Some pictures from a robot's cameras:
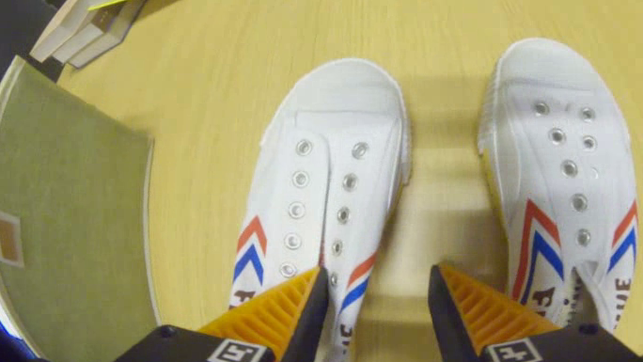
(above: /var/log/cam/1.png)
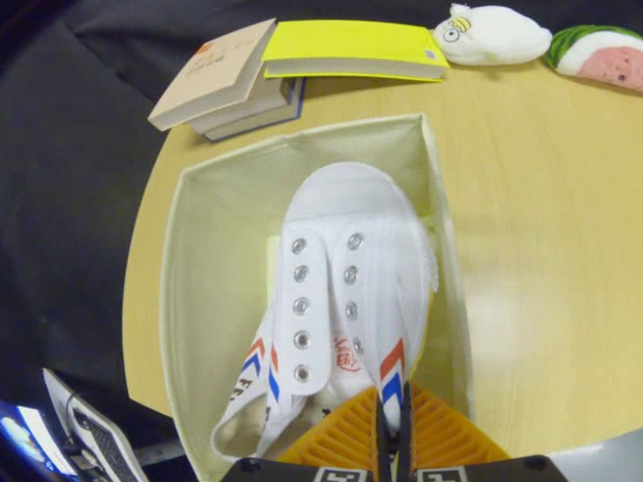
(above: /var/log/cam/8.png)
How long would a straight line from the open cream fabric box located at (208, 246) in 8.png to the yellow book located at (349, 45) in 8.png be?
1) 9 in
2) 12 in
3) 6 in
2) 12 in
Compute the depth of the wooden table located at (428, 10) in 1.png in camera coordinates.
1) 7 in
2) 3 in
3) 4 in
1) 7 in
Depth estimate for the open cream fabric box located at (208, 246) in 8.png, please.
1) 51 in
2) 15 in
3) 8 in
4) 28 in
3) 8 in
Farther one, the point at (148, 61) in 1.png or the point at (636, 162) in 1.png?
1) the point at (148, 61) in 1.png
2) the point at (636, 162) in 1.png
1) the point at (148, 61) in 1.png
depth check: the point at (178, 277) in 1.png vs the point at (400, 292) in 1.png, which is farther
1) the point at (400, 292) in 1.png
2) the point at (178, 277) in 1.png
2) the point at (178, 277) in 1.png
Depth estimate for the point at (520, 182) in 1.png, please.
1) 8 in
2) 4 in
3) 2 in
2) 4 in
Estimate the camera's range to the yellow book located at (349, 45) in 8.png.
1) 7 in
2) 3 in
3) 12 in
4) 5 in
3) 12 in
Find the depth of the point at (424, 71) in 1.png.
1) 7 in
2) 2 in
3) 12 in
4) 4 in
1) 7 in
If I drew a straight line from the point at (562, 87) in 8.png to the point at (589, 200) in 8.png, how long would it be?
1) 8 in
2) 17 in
1) 8 in
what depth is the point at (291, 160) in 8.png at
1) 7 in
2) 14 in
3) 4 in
1) 7 in
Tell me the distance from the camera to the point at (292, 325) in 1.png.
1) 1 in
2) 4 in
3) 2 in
2) 4 in
